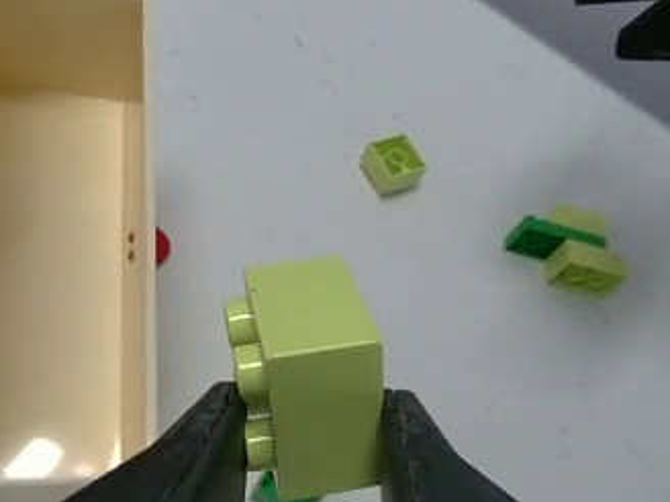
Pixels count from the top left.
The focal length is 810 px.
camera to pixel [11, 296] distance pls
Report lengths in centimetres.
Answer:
Roughly 34.6cm.
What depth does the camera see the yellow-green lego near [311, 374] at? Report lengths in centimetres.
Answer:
13.0cm or so.
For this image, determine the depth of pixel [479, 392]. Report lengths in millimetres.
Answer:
Estimated at 498mm.
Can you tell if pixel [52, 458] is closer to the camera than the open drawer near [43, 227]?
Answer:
Yes
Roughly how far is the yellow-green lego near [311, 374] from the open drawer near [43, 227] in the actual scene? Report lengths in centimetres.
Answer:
Close to 27.3cm.
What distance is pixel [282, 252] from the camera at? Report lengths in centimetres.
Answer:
Depth: 50.9cm.
